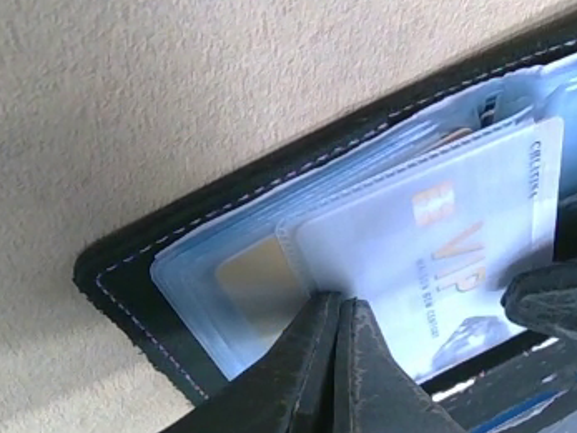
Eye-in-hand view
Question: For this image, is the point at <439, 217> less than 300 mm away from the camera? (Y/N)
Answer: Y

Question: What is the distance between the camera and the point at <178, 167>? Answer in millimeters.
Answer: 115 mm

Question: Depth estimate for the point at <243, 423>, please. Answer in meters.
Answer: 0.082 m

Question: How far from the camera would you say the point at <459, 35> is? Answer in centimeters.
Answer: 11.9 cm

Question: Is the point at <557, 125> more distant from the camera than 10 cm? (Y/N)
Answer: Y

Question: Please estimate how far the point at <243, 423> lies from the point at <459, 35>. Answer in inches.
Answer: 2.9 in

